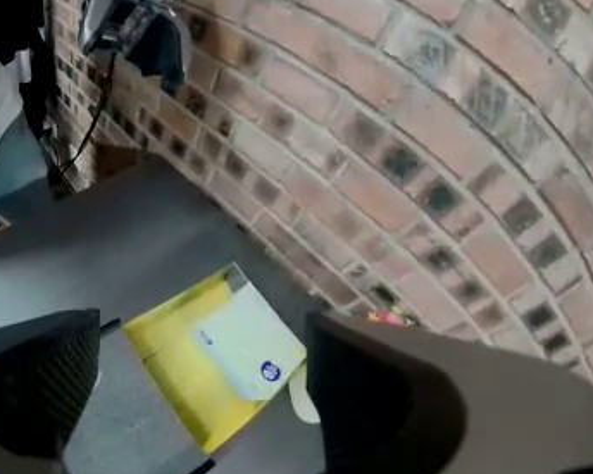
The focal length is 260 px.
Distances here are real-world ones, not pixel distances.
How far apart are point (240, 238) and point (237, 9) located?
0.406m

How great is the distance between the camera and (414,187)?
35.0 cm

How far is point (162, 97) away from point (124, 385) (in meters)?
0.501

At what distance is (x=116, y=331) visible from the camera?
0.258 m

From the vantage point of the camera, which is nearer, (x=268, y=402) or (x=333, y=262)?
(x=268, y=402)

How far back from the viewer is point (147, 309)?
1.152 ft

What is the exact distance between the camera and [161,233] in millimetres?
423

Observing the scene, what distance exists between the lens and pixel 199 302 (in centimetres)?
40.0

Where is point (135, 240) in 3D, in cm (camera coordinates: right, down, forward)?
(-26.8, 1.4, 38.6)

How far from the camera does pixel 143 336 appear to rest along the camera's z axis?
32.3 centimetres

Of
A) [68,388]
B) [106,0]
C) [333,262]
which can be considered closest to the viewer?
[68,388]

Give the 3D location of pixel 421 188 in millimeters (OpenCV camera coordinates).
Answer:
(165, -57, 348)

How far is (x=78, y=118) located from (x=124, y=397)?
860 mm

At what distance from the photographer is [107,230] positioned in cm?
36.3

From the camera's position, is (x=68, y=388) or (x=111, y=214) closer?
(x=68, y=388)

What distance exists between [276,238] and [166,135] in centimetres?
32.1

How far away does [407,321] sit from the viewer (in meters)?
0.479

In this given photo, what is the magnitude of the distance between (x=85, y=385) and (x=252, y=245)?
0.466m

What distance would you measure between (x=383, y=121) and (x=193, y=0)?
1.120 ft

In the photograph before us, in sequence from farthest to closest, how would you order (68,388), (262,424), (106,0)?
(262,424)
(106,0)
(68,388)

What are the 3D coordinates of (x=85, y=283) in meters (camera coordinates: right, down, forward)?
(-0.303, 0.085, 0.305)

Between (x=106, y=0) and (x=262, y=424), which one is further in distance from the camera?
(x=262, y=424)

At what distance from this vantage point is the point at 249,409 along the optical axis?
0.360m
